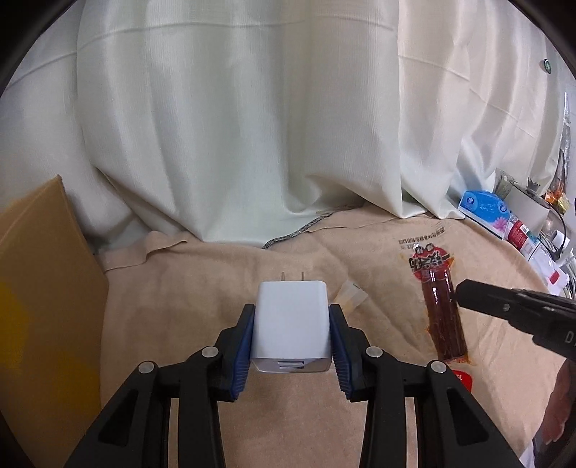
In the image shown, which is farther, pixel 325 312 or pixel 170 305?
pixel 170 305

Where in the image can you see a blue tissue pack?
(484, 207)

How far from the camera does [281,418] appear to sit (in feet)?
0.463

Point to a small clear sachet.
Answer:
[351,296]

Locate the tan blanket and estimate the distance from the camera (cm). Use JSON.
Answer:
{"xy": [202, 281], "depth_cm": 24.3}

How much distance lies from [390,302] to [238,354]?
7.93 inches

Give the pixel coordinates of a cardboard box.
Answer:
(39, 306)

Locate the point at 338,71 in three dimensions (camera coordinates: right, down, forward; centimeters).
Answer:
(5.0, -19.0, 17.3)

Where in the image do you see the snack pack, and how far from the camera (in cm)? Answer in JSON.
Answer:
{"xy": [441, 306], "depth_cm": 12.1}

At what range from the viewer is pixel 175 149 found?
208 millimetres

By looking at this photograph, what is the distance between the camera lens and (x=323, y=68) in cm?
17.5

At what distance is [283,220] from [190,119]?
19.9 cm

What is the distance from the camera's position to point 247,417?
13.9 centimetres

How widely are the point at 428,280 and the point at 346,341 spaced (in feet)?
0.282

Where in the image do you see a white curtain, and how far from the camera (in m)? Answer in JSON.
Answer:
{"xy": [251, 126], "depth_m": 0.244}

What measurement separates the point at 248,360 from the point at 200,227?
0.766 ft

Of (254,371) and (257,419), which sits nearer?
(257,419)

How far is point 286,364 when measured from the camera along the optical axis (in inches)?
3.72

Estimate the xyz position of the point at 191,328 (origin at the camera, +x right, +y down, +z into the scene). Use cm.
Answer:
(-10.1, 7.9, 19.7)

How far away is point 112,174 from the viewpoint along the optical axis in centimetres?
17.8

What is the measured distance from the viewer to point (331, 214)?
0.347 metres

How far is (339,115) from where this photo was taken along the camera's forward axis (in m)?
0.213

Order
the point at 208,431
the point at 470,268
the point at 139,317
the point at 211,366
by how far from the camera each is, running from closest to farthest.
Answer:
the point at 208,431 → the point at 211,366 → the point at 139,317 → the point at 470,268
